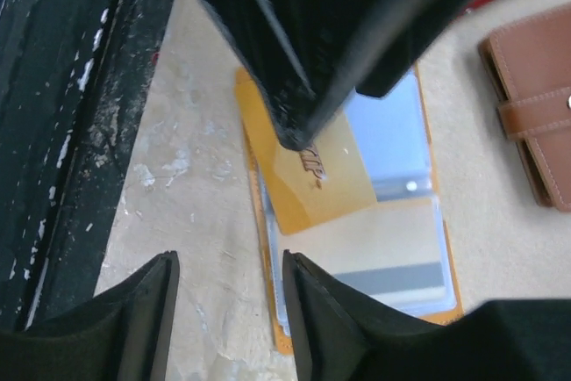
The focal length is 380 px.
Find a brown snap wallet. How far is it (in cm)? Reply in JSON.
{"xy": [539, 52], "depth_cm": 20.0}
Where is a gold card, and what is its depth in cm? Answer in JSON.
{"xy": [317, 183], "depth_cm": 20.5}
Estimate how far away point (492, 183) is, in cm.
21.5
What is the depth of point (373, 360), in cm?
5.3
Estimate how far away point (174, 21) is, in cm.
22.3
